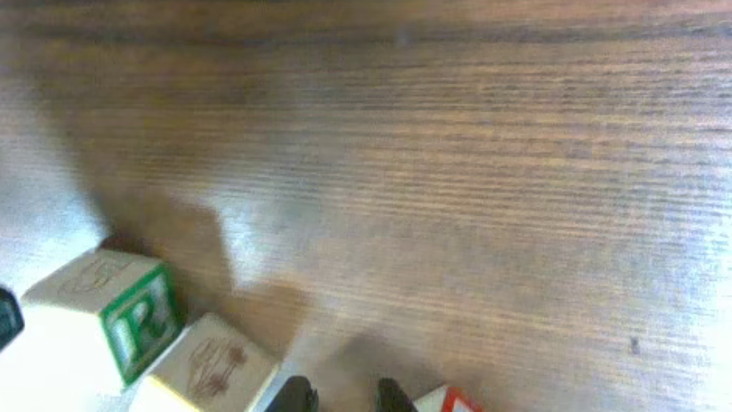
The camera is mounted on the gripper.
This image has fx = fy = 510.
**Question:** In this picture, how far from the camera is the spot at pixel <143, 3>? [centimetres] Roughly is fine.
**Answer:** 12

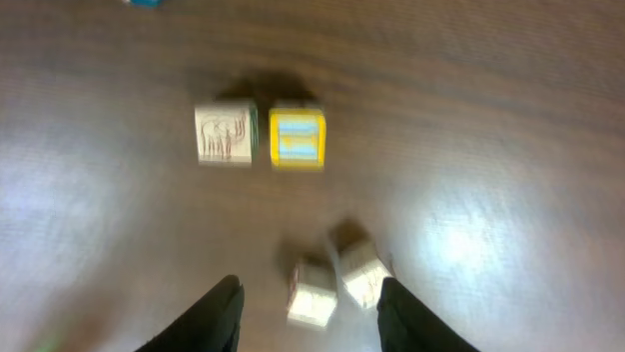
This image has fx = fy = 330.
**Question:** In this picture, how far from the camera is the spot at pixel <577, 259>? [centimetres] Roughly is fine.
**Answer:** 25

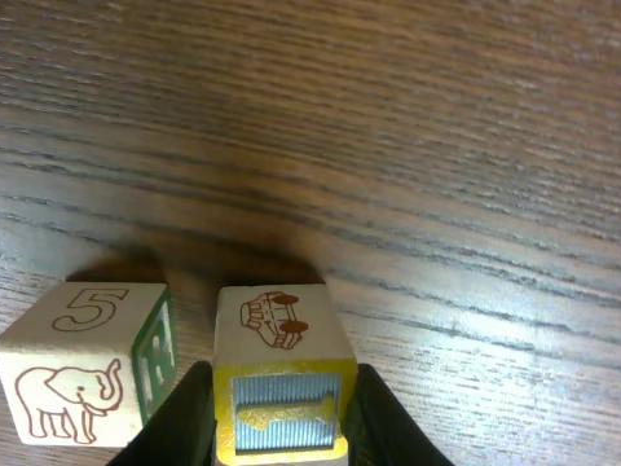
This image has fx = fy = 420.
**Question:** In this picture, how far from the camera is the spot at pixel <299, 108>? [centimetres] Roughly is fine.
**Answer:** 10

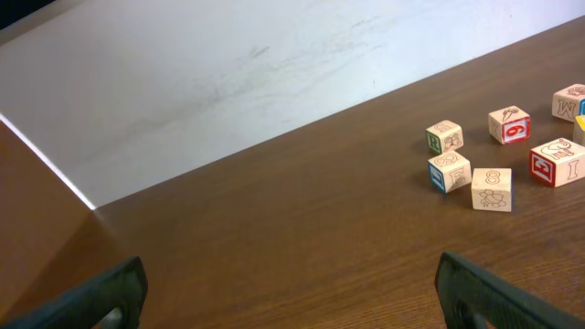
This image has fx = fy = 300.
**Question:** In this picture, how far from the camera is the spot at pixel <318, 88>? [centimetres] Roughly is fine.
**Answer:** 59

